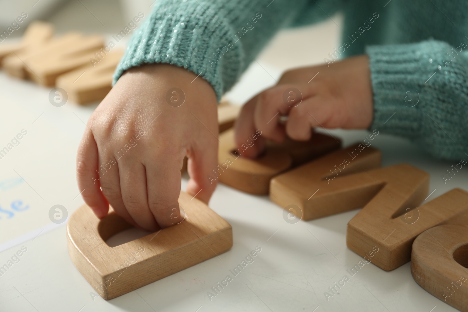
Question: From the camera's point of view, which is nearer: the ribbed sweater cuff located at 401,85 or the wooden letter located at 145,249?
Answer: wooden letter

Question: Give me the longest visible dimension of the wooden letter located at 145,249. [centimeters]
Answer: 8

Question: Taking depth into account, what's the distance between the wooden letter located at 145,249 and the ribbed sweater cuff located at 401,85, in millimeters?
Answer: 185

